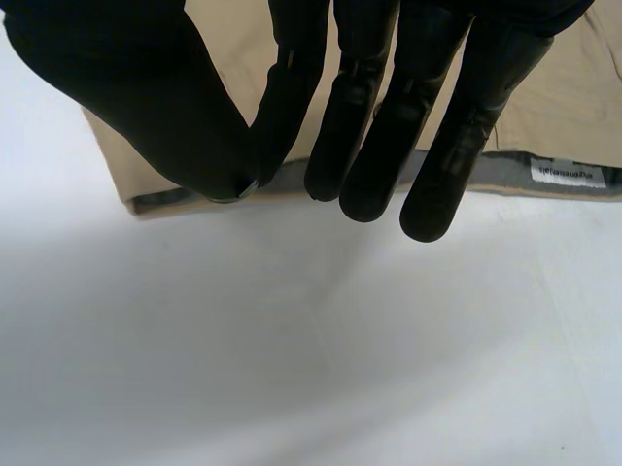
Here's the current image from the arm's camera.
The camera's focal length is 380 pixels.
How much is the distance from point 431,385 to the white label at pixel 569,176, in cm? 19.2 cm.
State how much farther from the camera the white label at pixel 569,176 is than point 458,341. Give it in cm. 6.2 cm.
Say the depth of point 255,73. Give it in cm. 22.5 cm.
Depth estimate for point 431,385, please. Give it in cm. 20.8 cm.
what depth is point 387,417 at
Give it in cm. 19.6 cm.
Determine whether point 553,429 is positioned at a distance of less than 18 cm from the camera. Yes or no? No.
